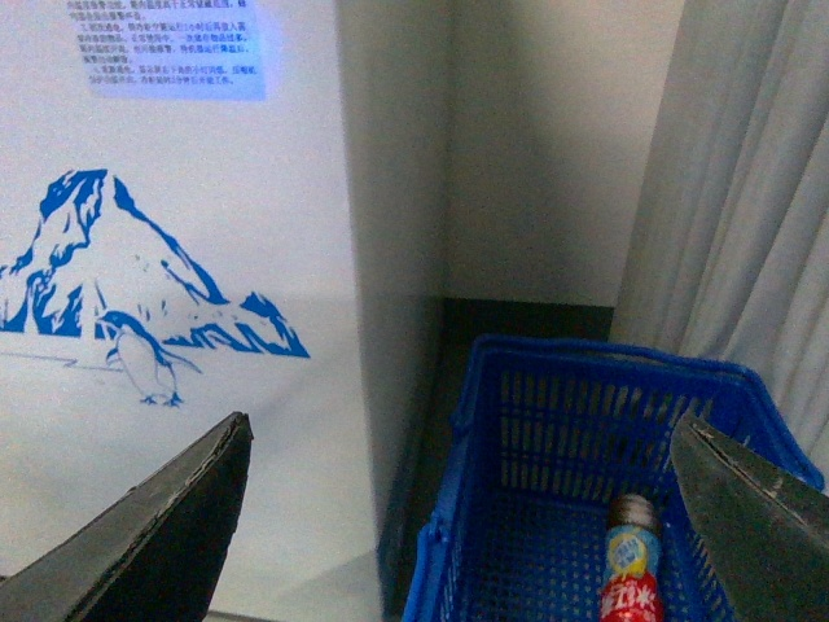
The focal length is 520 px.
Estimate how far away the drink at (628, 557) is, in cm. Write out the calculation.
Real size ≈ 5.8 cm
Opposite edges: (606, 557), (659, 557)
Apparent size = 659 - 606 = 53 px
Distance = focal length * real size / apparent size = 520 * 5.8 / 53 = 56.9 cm
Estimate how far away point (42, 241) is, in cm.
30.8
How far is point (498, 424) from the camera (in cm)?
67.6
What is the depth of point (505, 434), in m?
0.690
